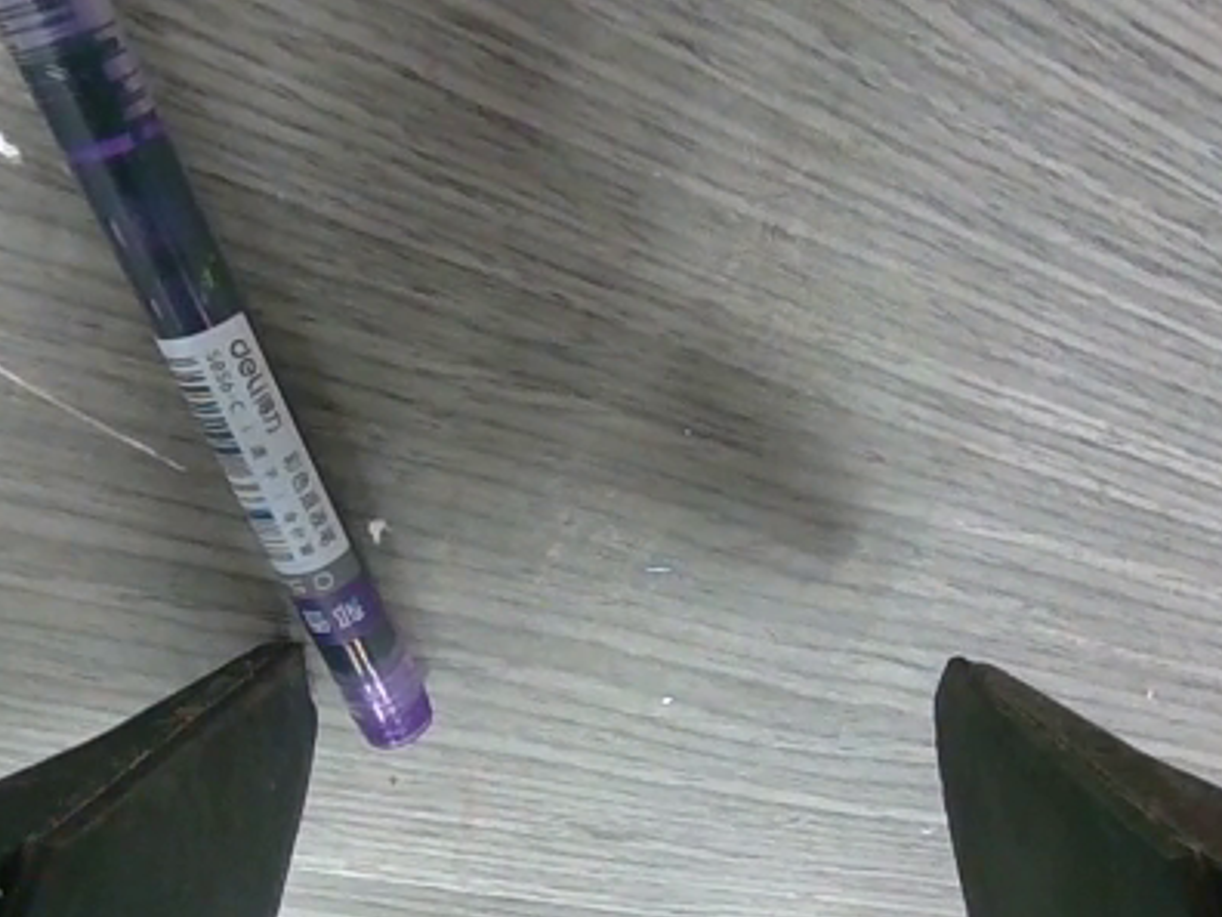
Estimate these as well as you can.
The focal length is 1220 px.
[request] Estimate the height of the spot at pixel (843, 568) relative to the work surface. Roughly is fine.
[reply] 0.00 m
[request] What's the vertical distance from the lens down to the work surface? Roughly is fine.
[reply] 0.13 m
